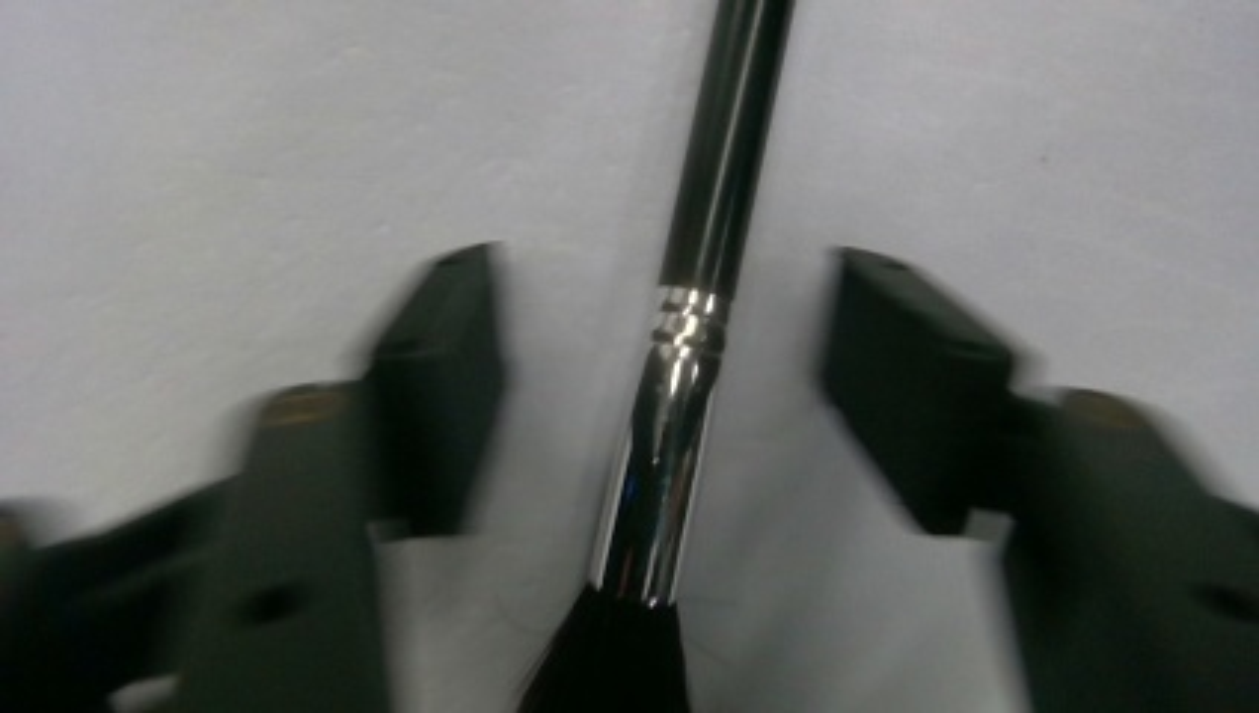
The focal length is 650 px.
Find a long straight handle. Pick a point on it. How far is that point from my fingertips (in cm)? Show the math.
Where the fingertips would meet: pixel (658, 328), depth: about 10.8 cm
Long straight handle: pixel (714, 230), depth: about 9.4 cm
Ahead = object depth - fingertip depth = 9.4 - 10.8 = -1.4 cm
Right of the fingertips: about 0.8 cm
Down from the fingertips: about -1.4 cm
Total distance = sqrt(ahead^2 + right^2 + down^2) = sqrt((-1.4)^2 + 0.8^2 + (-1.4)^2) = 2.1 cm
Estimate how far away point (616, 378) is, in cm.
10.3
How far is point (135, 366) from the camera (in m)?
0.10
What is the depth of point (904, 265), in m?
0.09
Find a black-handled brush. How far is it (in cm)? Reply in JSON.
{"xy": [613, 663], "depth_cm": 8.5}
